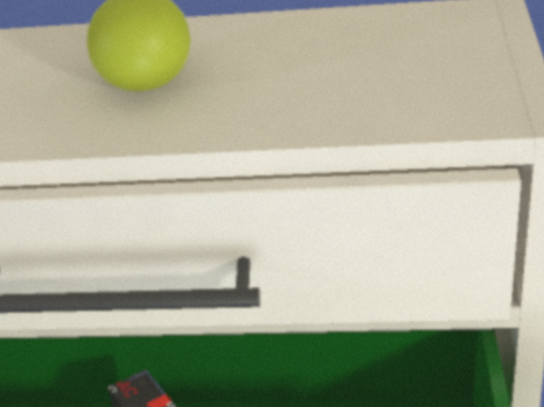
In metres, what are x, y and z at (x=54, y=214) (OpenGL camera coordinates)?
(-0.121, -0.006, -0.614)

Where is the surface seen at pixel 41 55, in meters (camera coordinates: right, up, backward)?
(-0.147, 0.094, -0.699)

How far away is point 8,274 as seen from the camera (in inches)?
25.32

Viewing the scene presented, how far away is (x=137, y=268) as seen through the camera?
2.091 ft

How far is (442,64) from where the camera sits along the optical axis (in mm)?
655

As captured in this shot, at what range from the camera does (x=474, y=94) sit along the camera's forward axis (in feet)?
2.057

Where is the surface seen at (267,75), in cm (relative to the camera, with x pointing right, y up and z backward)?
(-0.3, 7.6, -65.9)

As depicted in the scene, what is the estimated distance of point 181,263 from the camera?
63.4cm

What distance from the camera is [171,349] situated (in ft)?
2.439

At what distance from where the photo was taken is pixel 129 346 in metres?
0.743

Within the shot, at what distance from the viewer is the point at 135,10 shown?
0.621m

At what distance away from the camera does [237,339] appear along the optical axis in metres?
0.736
